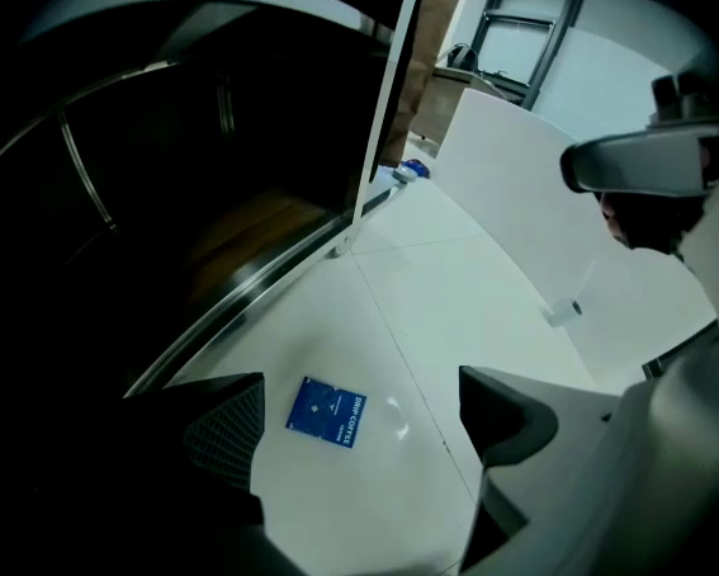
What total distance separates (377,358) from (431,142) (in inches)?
74.97

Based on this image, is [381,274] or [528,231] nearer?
[381,274]

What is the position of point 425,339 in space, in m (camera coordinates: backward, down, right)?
(-0.409, 0.116, 0.148)

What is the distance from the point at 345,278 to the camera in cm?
46.8

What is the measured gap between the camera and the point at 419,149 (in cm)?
152.5

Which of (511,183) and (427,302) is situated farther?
(511,183)

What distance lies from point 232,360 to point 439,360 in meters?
0.41

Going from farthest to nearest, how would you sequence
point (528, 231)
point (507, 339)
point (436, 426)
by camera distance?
point (528, 231)
point (507, 339)
point (436, 426)

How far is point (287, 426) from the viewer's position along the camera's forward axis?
268mm

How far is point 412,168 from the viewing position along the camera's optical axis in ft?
3.36

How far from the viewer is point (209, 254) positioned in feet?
0.81

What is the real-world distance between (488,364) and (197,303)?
583mm

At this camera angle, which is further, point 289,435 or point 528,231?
point 528,231

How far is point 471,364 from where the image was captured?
0.39 meters

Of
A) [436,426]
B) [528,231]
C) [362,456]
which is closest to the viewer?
[362,456]

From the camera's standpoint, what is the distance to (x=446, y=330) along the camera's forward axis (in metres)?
0.43

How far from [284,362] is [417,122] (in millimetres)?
2089

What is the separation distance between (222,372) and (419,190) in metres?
1.05

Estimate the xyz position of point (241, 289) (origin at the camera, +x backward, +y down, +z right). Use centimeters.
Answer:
(-23.7, 0.3, -16.0)

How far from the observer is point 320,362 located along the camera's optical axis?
34.3cm

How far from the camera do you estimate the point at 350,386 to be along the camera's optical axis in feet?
1.07

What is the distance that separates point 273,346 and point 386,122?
0.47 metres

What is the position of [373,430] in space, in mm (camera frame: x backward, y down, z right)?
(-287, 248, 23)
